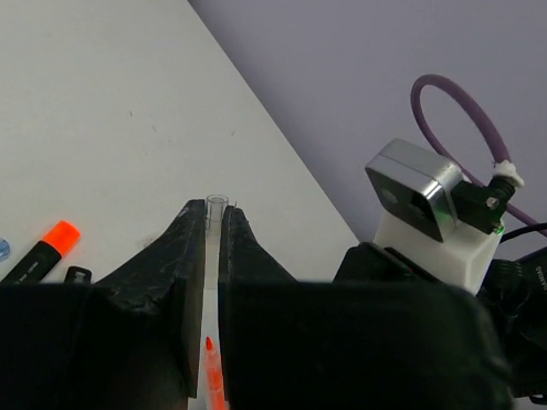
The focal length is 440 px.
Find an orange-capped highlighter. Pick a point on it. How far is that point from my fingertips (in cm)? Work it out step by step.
Where the fingertips would meet: pixel (214, 216), depth ≈ 14.9 cm
Orange-capped highlighter: pixel (59, 241), depth ≈ 42.2 cm
Forward = object depth − fingertip depth = 42.2 − 14.9 = 27.3 cm
Right of the fingertips ≈ -16.3 cm
Down from the fingertips ≈ 5.6 cm
Total distance = √(forward² + right² + down²) = √(27.3² + (-16.3)² + 5.6²) = 32.3 cm
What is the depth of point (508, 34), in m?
0.582
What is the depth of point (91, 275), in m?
0.433
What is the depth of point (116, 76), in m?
0.626
